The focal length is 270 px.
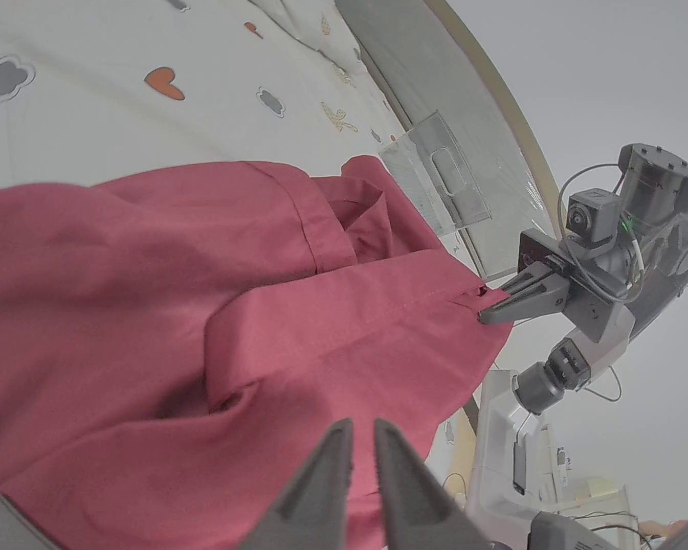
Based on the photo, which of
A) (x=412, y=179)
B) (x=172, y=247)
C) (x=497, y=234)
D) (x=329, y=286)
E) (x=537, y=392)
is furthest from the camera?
(x=497, y=234)

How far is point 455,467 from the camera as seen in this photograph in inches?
12.22

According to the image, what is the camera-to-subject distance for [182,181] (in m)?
0.121

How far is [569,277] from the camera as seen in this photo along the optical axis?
179 mm

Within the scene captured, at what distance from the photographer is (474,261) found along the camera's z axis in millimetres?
961

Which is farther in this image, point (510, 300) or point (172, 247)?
point (510, 300)

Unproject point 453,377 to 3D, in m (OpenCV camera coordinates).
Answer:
(0.063, 0.059, 0.139)

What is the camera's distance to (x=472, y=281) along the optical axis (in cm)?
17.3

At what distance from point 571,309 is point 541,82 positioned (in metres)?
1.111

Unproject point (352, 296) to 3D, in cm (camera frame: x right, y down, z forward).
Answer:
(0.4, 1.1, 12.9)

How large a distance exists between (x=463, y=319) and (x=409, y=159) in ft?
1.339

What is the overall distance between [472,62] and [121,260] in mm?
1134

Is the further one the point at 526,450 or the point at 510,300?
the point at 526,450

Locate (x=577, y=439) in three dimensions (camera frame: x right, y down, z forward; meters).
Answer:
(1.384, 0.976, 1.059)

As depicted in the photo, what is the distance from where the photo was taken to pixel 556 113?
0.748m

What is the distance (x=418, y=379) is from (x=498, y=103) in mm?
1035

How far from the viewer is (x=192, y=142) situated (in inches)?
7.15

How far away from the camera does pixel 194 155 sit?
0.180 meters

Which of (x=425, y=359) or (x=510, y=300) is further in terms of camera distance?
(x=510, y=300)

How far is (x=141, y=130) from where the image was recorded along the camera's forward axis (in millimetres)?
149

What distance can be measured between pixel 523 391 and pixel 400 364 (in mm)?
413

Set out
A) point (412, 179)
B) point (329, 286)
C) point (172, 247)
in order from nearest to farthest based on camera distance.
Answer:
1. point (172, 247)
2. point (329, 286)
3. point (412, 179)

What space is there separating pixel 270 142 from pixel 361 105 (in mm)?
432
